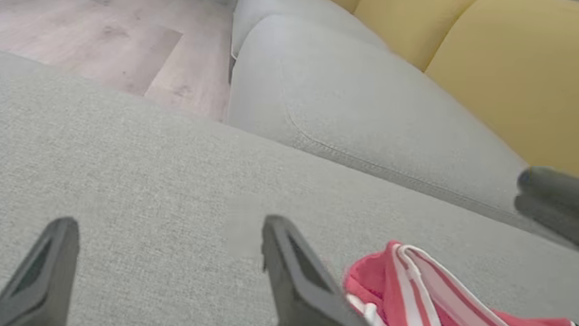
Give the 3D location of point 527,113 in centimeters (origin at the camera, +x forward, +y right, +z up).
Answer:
(120.4, 51.9, 10.8)

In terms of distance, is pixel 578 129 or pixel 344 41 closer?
pixel 578 129

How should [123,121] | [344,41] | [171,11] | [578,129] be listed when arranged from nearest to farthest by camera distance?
[123,121]
[578,129]
[344,41]
[171,11]

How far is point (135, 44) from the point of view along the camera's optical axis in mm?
1914

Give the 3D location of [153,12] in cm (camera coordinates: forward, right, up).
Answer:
(255.0, -74.9, 84.8)

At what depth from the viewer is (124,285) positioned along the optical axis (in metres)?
0.228

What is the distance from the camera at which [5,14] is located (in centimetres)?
158.7

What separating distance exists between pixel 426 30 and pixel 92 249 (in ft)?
5.900

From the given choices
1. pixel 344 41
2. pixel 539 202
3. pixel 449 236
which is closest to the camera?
pixel 539 202

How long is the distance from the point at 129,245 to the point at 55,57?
1421 millimetres

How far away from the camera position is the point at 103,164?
1.021 ft

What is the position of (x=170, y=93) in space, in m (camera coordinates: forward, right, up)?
(1.561, -0.404, 0.242)

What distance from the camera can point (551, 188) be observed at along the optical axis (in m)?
0.181

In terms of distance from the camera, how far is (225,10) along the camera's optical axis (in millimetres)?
3419

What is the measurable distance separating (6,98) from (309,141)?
17.62 inches

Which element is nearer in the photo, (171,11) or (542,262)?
(542,262)

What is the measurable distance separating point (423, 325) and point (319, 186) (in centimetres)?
18.5

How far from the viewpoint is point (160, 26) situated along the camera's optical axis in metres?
2.333

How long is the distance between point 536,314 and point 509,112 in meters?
0.968

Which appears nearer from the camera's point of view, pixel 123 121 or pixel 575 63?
pixel 123 121

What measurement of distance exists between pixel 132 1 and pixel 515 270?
258.0cm

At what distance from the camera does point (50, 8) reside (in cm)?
186.8

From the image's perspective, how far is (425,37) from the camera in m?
1.857
